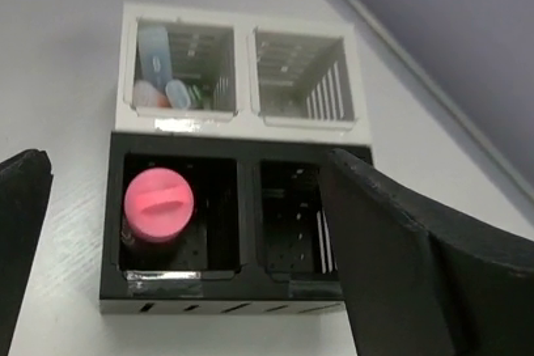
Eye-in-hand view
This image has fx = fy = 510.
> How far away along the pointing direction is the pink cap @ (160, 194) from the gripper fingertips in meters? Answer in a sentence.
It's 0.067 m.
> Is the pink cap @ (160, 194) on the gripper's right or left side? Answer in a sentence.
It's left for the pink cap @ (160, 194).
